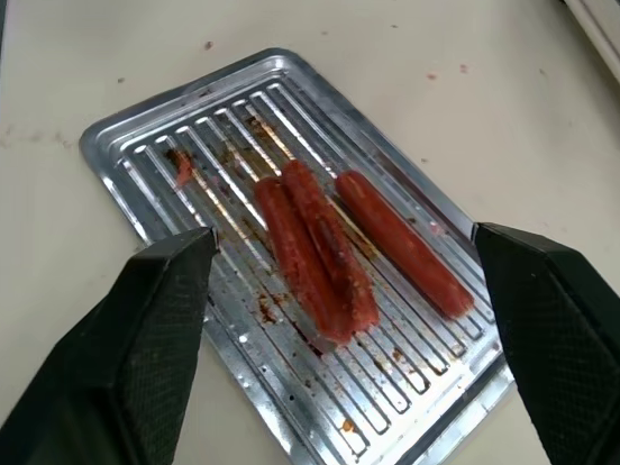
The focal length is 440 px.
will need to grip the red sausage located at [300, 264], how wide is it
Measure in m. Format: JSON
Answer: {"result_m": 0.018}
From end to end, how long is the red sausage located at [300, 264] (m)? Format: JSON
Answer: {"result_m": 0.092}
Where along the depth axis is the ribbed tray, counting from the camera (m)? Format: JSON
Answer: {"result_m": 0.190}
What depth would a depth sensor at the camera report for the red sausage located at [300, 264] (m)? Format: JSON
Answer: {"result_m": 0.207}
